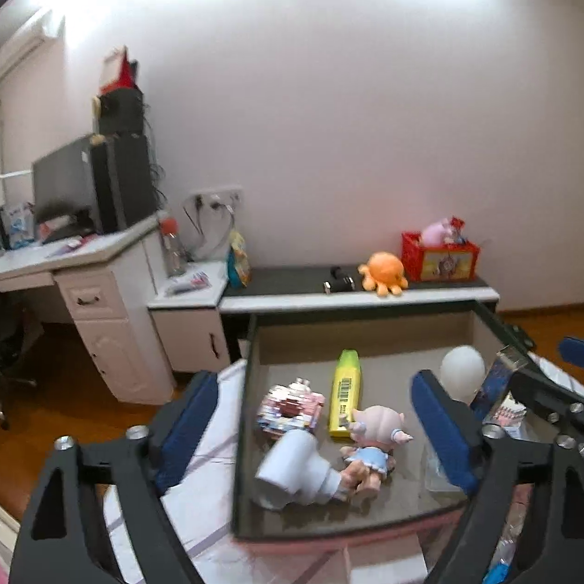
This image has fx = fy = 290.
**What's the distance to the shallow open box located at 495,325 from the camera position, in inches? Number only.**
10.9

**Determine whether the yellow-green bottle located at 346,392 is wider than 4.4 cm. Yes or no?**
no

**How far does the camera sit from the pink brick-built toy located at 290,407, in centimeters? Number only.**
22.7

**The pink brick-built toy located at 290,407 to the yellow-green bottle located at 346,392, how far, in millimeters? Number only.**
56

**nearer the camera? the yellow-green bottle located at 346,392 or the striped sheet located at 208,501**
striped sheet

